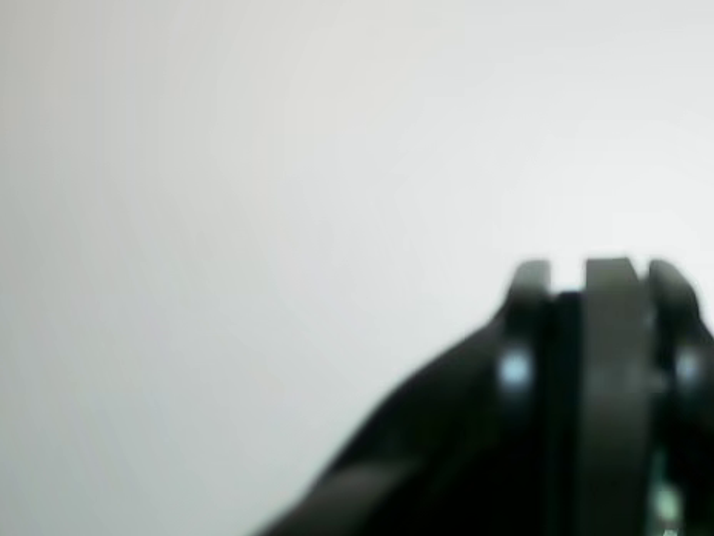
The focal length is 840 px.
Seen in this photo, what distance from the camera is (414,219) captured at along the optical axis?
176 mm

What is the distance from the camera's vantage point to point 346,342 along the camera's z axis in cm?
17.4

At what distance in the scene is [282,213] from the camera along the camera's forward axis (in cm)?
18.7

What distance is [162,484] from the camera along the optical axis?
0.594 ft

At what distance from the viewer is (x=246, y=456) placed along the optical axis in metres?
0.175

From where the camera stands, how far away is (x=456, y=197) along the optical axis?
174mm

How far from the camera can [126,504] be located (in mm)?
183
